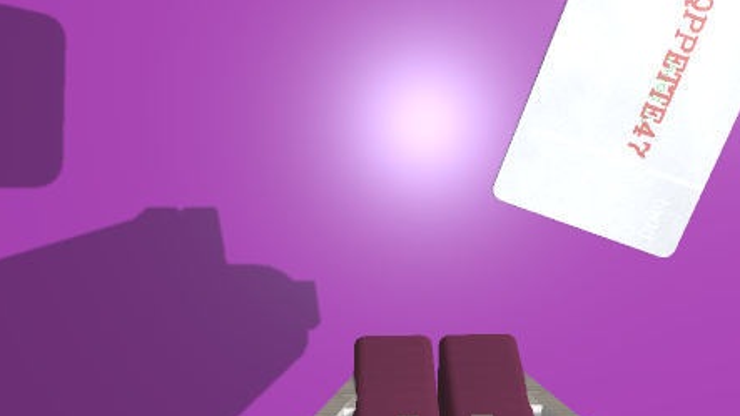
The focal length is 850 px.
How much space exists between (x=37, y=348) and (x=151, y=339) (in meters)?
0.034

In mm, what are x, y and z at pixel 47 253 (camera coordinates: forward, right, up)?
(248, -92, -13)

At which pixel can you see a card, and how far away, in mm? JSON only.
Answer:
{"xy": [645, 72], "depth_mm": 224}

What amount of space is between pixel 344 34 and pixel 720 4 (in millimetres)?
98

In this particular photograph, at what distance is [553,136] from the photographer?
0.754ft

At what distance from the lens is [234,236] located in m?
0.244

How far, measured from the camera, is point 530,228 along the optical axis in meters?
0.238

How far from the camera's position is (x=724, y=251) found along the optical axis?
0.776 feet

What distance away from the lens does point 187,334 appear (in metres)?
0.253

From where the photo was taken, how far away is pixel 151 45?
231 mm

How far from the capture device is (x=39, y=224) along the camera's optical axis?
246mm

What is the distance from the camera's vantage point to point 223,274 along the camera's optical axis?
24.7 cm

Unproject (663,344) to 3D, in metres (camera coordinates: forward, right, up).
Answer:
(0.245, 0.085, -0.039)

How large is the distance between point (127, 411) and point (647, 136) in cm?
17.1
